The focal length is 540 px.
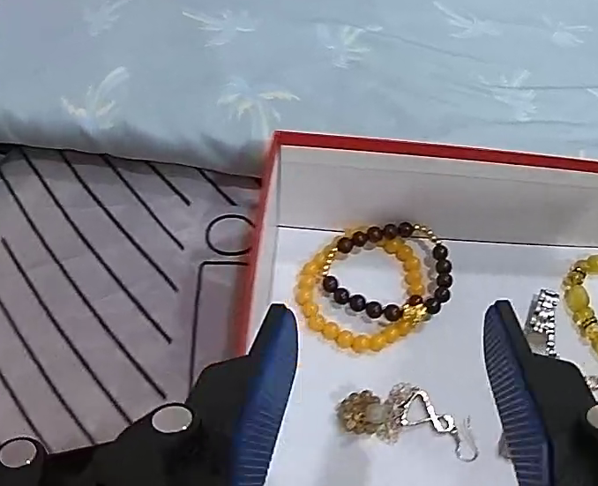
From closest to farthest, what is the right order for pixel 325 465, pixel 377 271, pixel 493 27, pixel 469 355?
pixel 325 465, pixel 469 355, pixel 377 271, pixel 493 27

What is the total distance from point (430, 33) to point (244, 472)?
31.4 cm

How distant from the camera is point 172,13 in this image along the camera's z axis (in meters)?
0.316

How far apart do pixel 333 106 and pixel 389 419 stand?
16.0 cm

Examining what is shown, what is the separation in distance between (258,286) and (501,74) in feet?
0.704

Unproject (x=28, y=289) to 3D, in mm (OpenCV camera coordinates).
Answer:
(-134, 26, 244)

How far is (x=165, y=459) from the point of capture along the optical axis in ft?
0.247

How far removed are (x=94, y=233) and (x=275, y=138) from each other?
110mm

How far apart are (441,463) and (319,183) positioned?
0.136 m

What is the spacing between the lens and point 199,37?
0.994 ft

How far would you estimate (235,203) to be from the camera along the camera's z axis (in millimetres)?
282

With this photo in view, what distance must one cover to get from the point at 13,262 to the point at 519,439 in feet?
0.816

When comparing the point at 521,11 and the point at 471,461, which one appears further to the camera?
the point at 521,11

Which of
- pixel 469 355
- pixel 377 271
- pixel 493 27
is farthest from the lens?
pixel 493 27

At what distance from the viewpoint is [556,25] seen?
1.159 ft

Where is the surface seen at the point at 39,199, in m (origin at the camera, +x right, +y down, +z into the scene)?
(-0.144, -0.019, 0.275)

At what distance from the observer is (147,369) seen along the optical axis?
8.95 inches

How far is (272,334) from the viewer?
11.2 cm

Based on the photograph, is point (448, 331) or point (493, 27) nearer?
point (448, 331)

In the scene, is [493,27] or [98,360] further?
[493,27]

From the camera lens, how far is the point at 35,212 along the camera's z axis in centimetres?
27.0

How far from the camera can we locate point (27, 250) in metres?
0.257

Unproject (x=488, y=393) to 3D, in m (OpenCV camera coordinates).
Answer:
(0.082, 0.069, 0.226)
